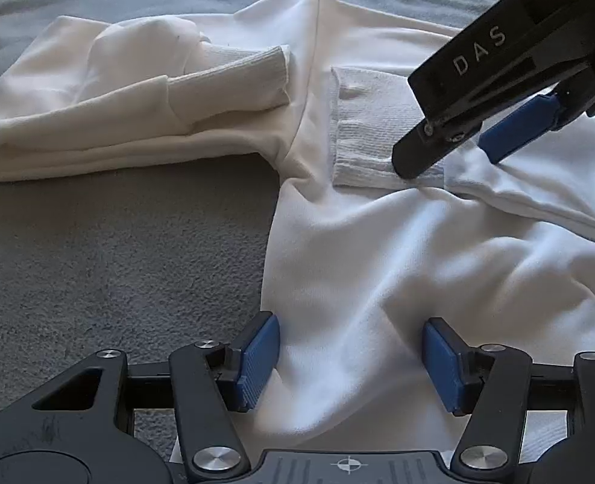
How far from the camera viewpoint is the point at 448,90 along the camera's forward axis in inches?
5.64

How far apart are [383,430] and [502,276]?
7.8cm

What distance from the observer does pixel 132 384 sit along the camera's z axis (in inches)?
3.76

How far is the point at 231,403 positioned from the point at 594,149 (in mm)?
244

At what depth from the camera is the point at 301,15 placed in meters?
0.286

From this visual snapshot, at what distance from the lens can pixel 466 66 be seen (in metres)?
0.136

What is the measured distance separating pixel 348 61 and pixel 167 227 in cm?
16.9

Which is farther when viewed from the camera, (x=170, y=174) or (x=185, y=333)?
(x=170, y=174)

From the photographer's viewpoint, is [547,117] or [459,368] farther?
[547,117]

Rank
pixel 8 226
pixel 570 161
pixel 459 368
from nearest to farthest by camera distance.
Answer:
pixel 459 368 → pixel 8 226 → pixel 570 161

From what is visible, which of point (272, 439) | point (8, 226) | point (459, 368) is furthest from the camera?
point (8, 226)

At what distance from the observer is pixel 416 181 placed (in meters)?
0.192

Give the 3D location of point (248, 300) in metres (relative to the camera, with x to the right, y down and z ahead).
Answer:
(-0.019, 0.022, 0.169)

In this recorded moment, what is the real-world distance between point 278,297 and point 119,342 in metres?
0.062

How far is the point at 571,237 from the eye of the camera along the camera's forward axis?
0.175m

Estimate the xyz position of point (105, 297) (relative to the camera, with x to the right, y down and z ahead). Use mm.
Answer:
(-76, 22, 167)

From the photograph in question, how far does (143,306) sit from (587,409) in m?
0.150

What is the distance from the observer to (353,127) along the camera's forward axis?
227mm

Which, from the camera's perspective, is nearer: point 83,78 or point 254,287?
point 254,287

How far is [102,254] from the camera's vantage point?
179mm

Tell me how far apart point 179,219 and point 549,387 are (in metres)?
0.157

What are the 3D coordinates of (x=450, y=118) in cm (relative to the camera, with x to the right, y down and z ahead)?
(5.5, -4.5, 15.2)

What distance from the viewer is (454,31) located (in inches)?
13.04
